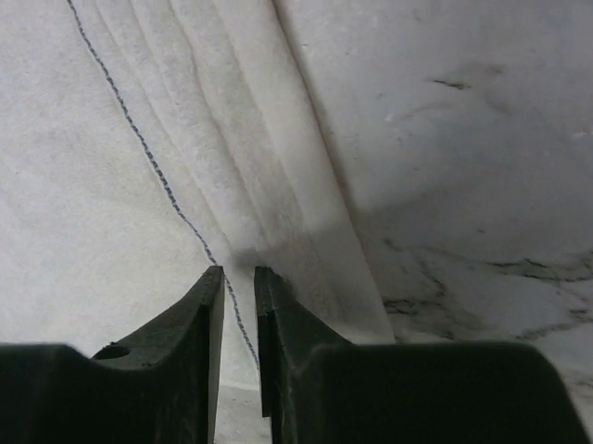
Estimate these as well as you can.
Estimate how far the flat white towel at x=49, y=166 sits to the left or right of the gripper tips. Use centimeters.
left 9.8 cm
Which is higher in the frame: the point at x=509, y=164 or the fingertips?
the point at x=509, y=164
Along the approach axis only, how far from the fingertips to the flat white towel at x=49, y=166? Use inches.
2.8 in
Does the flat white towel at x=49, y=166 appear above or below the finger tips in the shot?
above
